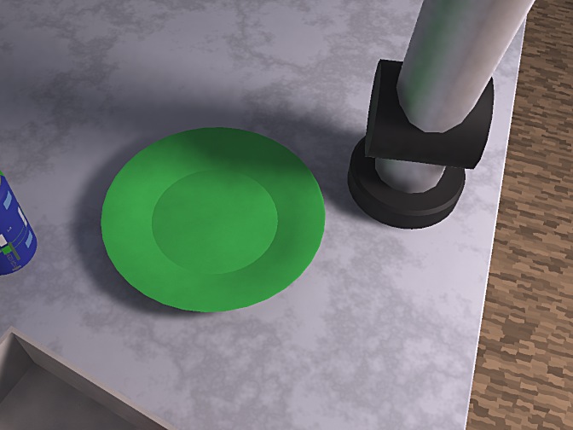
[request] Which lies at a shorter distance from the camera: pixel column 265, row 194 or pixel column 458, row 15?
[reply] pixel column 458, row 15
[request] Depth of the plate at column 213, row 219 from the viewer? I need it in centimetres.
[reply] about 71.2cm
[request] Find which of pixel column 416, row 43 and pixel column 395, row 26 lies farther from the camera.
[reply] pixel column 395, row 26
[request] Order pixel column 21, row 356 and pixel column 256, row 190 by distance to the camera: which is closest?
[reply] pixel column 21, row 356
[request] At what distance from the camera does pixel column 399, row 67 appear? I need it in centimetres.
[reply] about 62.6cm
